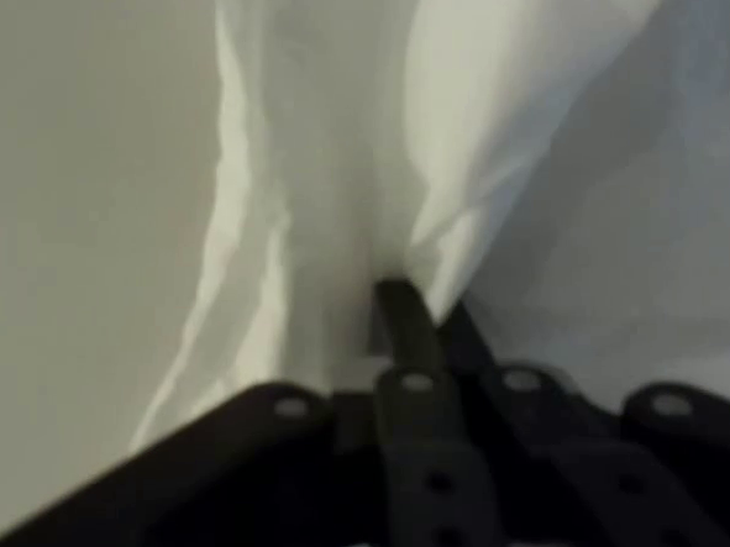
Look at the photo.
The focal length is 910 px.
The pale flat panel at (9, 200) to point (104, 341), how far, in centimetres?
3.2 centimetres.

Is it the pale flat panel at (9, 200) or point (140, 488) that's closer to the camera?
Point (140, 488).

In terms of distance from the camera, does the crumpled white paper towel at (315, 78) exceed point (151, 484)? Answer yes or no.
Yes.

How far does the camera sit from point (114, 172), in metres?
0.164 metres.

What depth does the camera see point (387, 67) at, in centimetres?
16.4 centimetres.

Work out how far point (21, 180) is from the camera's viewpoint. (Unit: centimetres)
16.0 centimetres.

